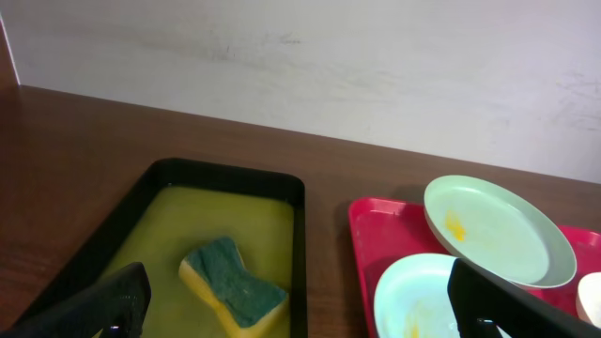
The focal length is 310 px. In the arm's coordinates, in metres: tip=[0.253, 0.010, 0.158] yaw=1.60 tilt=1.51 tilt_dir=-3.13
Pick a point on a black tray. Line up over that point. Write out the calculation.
Black tray: at (225, 174)
Going straight down, the gripper lands: below the picture
Error right in the picture ≈ -0.074 m
Error up in the picture ≈ 0.271 m
Picture right, in the arm's axes = (cos(yaw), sin(yaw)) = (cos(1.60), sin(1.60)) = (-0.029, 1.000)
Picture up, in the arm's axes = (-sin(yaw), cos(yaw)) = (-1.000, -0.029)
Move = error right × picture right + error up × picture up = -0.074 × (-0.029, 1.000) + 0.271 × (-1.000, -0.029) = (-0.269, -0.082) m
Goal = tip + move = (0.253, 0.010) + (-0.269, -0.082) = (-0.016, -0.072) m
Distance to move = √((-0.269)² + (-0.082)²) = 0.281 m
Lined up before the move (within 0.02 m)? 0.281 ≥ 0.02, so no
